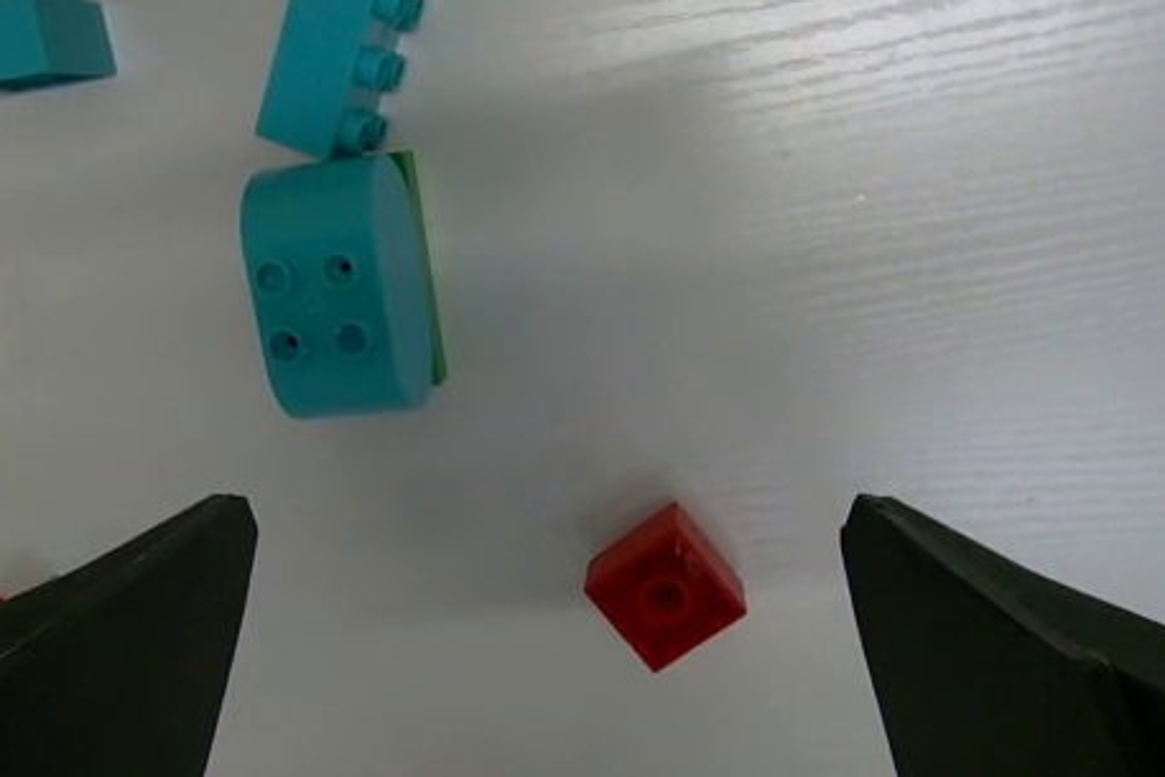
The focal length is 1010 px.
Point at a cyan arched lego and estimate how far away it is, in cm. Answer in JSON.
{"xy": [332, 248], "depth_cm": 22.5}
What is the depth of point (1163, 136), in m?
0.25
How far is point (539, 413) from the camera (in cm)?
28.1
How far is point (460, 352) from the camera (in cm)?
27.9
